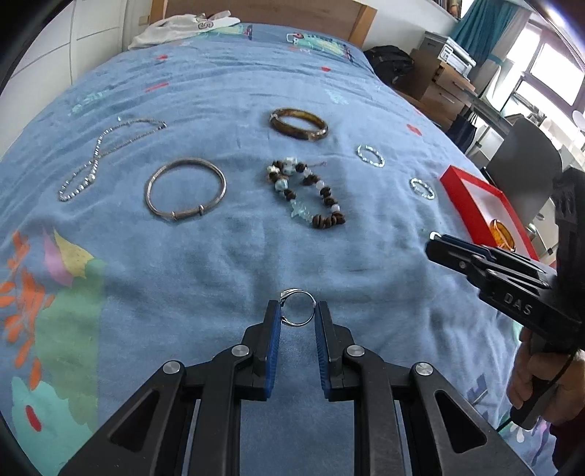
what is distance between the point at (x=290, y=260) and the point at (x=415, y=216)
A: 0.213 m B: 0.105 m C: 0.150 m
C: 0.150 m
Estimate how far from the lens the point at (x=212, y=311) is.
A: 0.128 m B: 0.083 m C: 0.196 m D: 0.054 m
A: 0.128 m
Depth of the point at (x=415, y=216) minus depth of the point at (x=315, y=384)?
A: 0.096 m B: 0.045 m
A: 0.096 m
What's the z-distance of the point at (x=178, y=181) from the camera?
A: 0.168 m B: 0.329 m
A: 0.168 m
